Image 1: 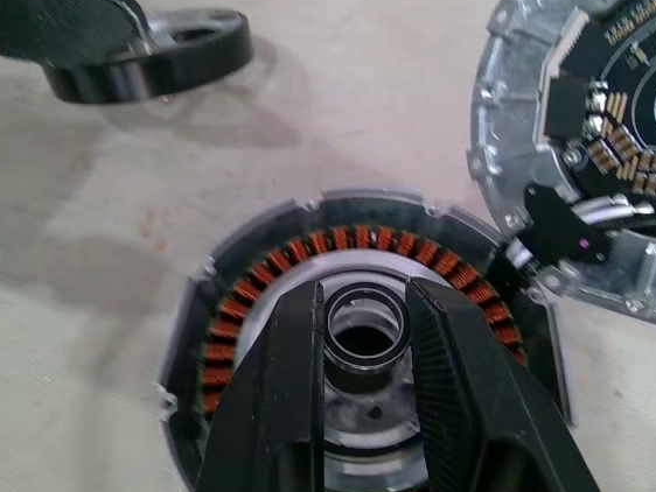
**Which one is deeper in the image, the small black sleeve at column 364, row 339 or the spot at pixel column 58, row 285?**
The spot at pixel column 58, row 285

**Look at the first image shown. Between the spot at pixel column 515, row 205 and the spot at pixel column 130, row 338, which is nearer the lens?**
The spot at pixel column 515, row 205

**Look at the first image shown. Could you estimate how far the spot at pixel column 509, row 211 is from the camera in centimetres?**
11.4 cm

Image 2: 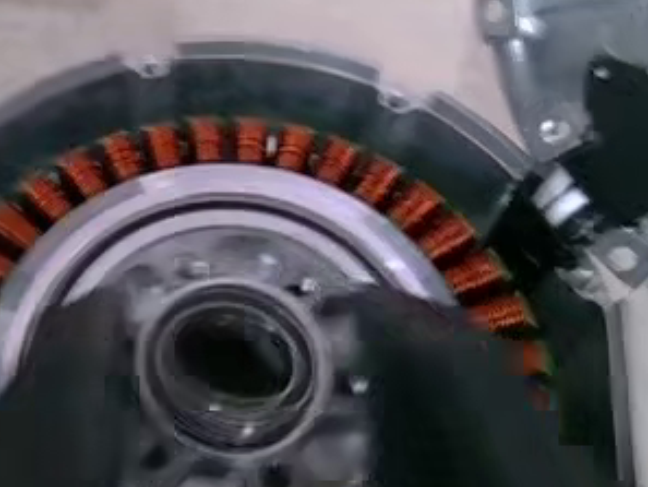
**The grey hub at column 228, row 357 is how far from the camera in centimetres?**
10.1 cm

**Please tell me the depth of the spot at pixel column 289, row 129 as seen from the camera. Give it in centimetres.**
11.6 cm

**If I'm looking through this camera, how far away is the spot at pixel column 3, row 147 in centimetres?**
10.8 cm

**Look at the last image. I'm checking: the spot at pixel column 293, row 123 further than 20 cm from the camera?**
Nope

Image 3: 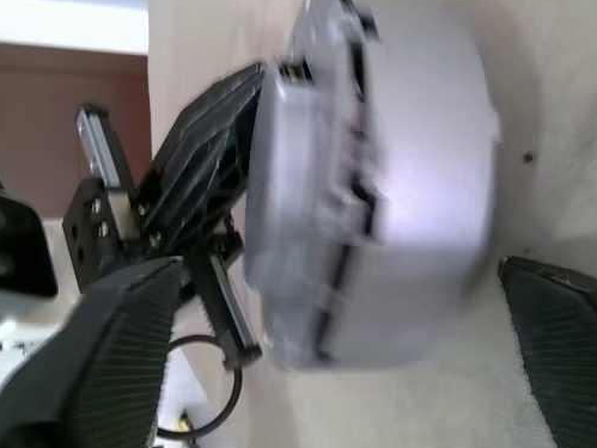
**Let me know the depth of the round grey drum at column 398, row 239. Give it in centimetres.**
8.2 cm

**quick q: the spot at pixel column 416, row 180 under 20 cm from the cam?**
Yep

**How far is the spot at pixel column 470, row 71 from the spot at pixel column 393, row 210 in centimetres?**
3.4 cm

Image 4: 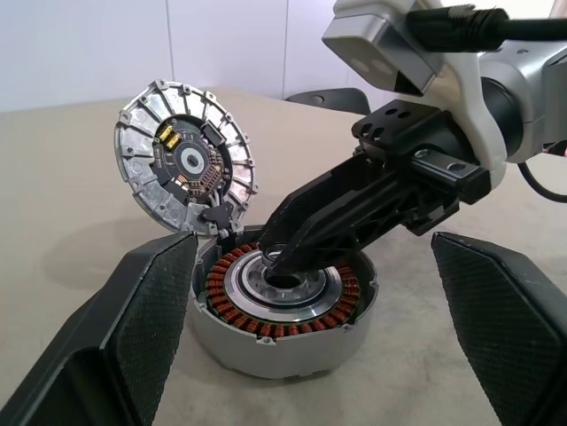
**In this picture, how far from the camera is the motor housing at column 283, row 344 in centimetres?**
13.6 cm

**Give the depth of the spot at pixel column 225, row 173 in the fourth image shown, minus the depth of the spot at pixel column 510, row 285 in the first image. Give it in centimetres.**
8.9 cm

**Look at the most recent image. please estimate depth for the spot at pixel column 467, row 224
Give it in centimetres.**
27.5 cm

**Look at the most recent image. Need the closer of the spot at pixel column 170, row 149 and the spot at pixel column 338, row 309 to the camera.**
The spot at pixel column 338, row 309

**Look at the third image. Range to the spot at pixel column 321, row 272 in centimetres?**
8.7 cm

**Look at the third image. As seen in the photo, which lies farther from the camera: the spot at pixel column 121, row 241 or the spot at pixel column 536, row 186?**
The spot at pixel column 121, row 241

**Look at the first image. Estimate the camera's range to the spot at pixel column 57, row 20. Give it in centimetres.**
10.3 cm

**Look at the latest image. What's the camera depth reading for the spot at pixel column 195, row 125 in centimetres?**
19.6 cm

